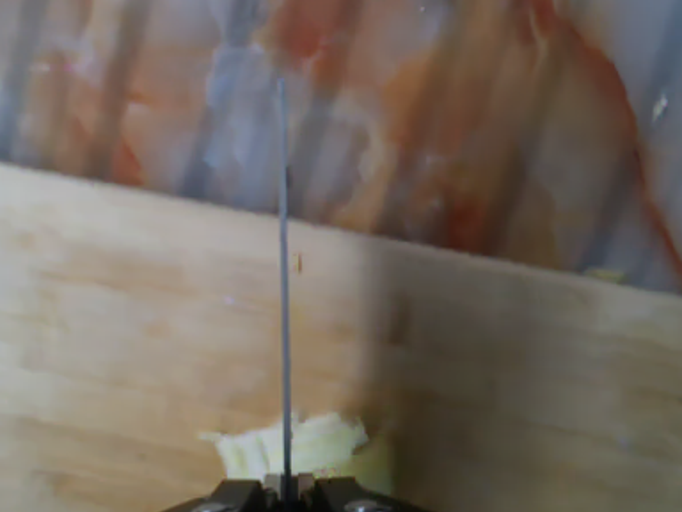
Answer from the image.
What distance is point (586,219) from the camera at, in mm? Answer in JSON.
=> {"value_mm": 315}
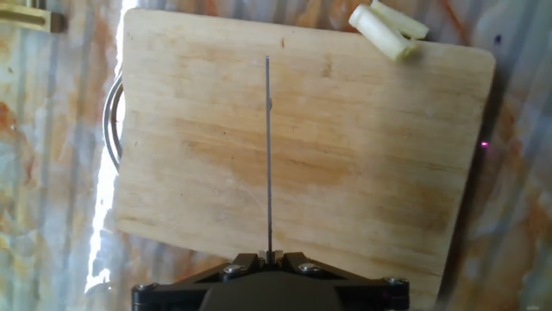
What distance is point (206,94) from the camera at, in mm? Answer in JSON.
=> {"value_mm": 371}
